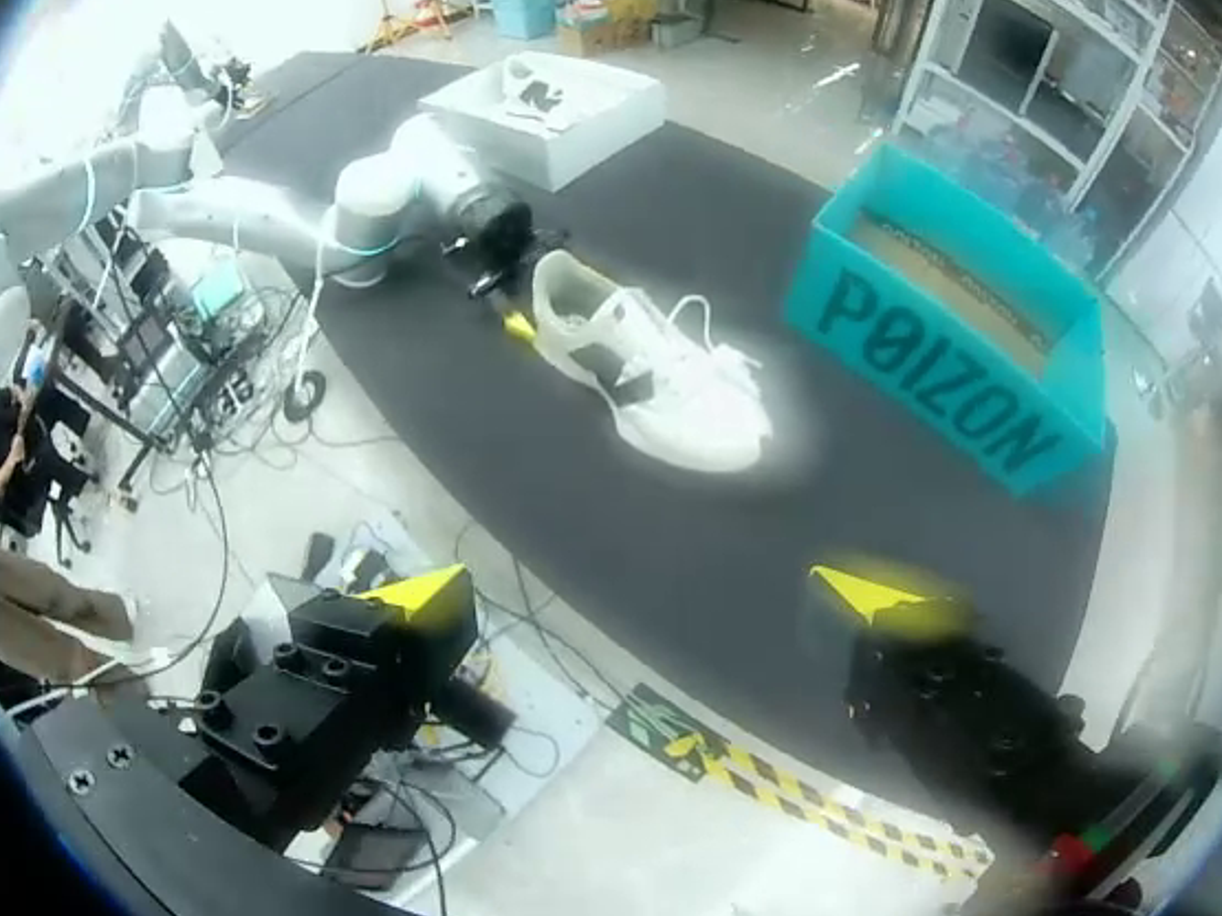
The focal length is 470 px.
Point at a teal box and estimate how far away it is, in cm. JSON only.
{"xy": [912, 258], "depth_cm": 59.5}
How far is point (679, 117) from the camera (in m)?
2.177
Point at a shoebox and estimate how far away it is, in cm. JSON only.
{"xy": [608, 108], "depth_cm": 62.4}
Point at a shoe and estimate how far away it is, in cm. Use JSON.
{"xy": [688, 406], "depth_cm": 42.3}
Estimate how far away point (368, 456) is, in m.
1.249
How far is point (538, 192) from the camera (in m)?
0.655
